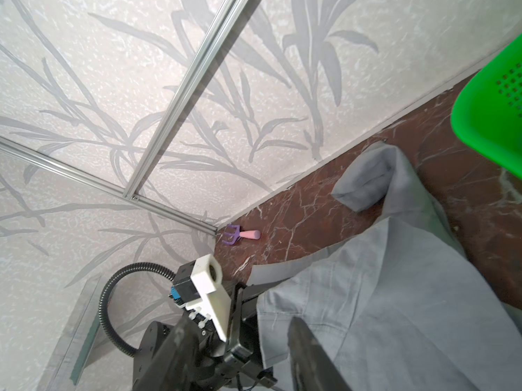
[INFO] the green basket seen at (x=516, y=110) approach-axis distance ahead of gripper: 25.1 cm
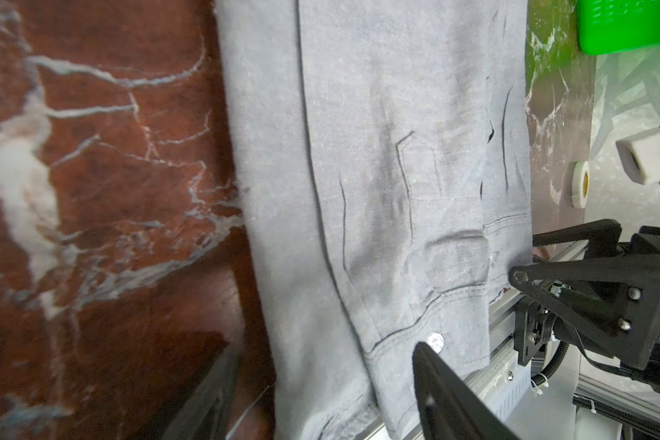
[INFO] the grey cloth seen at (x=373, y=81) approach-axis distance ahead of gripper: 6.8 cm
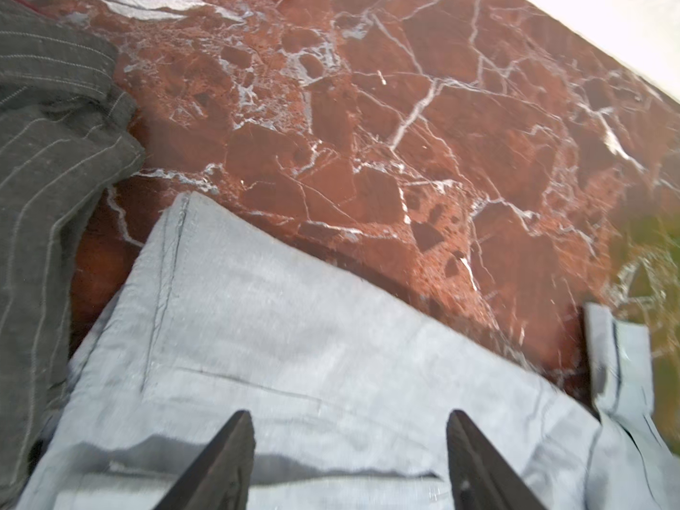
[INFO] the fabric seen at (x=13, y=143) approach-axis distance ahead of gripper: 7.6 cm
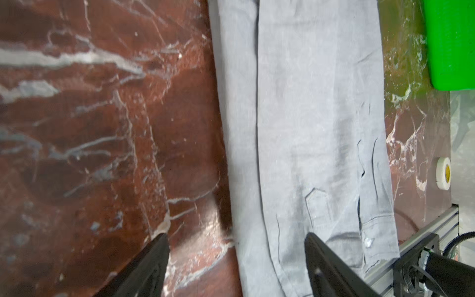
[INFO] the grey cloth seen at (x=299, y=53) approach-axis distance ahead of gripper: 11.3 cm
